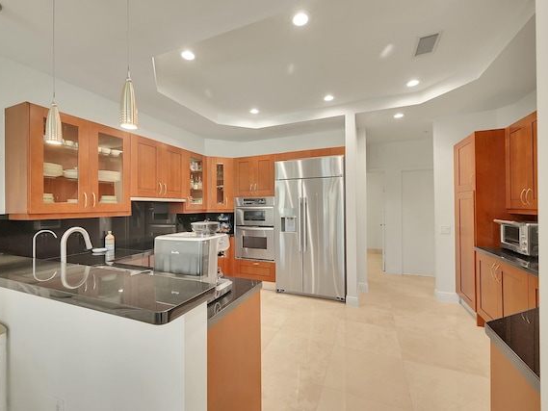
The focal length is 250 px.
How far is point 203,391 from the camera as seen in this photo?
3.23 feet

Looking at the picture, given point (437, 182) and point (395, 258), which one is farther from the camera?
point (395, 258)

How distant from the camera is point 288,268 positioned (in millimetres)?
3901

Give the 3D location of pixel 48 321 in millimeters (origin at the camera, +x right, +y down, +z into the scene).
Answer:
(-1094, 560, 1173)

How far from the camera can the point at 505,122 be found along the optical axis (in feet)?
10.8

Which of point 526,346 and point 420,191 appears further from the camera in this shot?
point 420,191

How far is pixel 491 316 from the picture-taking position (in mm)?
2672

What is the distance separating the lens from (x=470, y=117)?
3.54m

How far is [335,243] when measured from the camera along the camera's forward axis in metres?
3.62

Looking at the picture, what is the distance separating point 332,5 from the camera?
178cm

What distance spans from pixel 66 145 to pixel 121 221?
1148mm

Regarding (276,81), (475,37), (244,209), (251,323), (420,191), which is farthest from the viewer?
(420,191)

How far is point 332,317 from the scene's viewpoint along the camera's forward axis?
316 centimetres

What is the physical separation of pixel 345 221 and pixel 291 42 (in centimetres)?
231

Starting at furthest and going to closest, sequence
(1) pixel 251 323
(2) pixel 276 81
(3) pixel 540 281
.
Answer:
(2) pixel 276 81 > (1) pixel 251 323 > (3) pixel 540 281

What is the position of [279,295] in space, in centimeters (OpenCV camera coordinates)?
(8, 139, 392)

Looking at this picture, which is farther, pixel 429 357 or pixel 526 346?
pixel 429 357

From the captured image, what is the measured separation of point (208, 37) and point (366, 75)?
1.79 meters

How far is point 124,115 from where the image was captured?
112cm

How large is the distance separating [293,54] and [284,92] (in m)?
0.80

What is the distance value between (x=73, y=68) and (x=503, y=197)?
4485 mm

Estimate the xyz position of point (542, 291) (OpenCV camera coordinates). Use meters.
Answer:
(0.68, 0.22, 0.67)

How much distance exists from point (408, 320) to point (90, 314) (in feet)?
10.8
